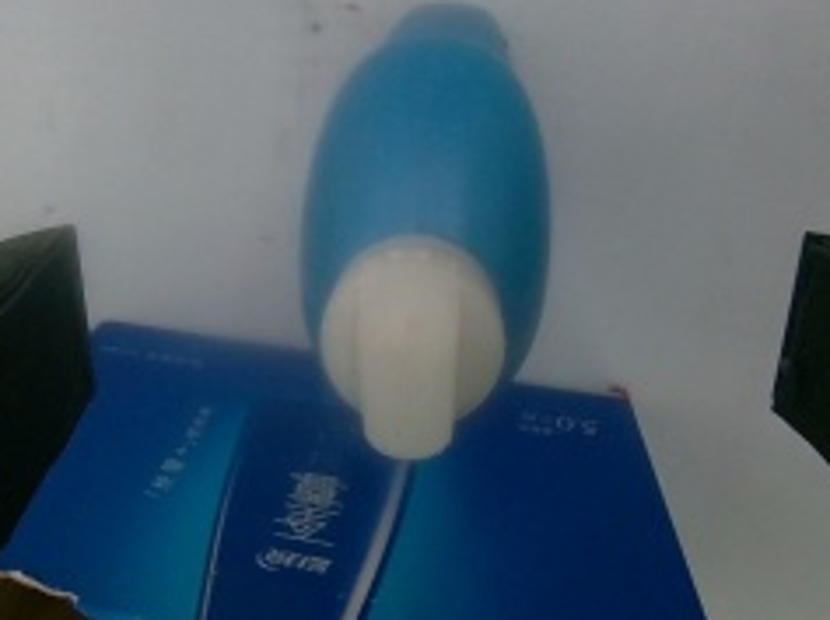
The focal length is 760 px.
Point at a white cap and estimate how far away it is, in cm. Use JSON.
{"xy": [411, 320], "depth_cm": 12.3}
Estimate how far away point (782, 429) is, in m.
0.331
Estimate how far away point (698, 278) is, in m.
0.316
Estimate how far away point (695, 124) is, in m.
0.297
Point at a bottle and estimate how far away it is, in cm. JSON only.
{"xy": [429, 187], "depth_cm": 13.9}
